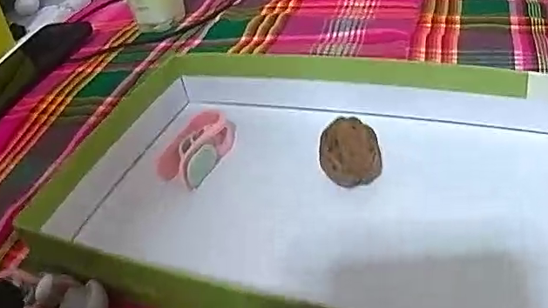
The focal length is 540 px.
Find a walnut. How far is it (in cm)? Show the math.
Location: (352, 159)
Edges: (341, 117), (356, 185)
Span in the image = sqrt((356 - 341)**2 + (185 - 117)**2) = 70 px
True span ~ 3.1 cm
Depth = focal length * true span / span in the image = 540 * 3.1 / 70 = 23.9 cm
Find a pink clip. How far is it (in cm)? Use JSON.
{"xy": [207, 132], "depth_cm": 26.7}
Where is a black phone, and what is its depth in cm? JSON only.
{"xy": [52, 45], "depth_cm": 41.7}
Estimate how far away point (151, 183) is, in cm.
27.0
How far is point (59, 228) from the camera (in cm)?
23.5
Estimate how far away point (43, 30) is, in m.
0.450
